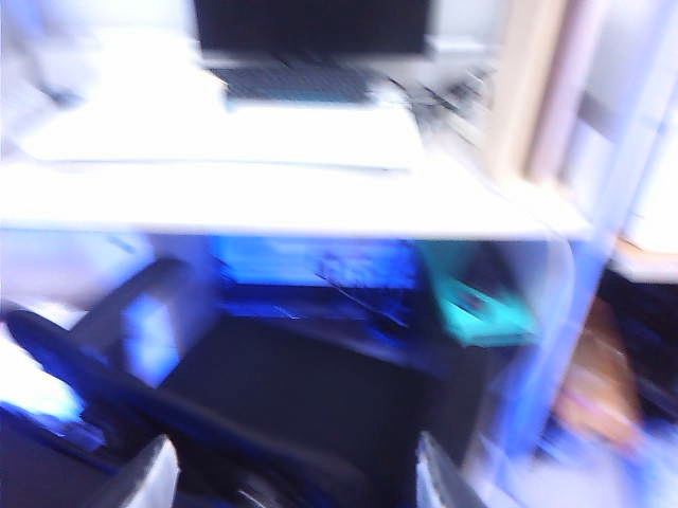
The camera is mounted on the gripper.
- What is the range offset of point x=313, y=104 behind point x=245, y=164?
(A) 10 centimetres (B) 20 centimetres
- B
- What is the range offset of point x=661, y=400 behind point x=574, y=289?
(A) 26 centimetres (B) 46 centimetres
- A
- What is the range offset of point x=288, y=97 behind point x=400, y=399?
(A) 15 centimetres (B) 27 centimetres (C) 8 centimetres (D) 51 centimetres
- B
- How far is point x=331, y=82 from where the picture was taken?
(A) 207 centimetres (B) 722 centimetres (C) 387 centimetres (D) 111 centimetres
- D
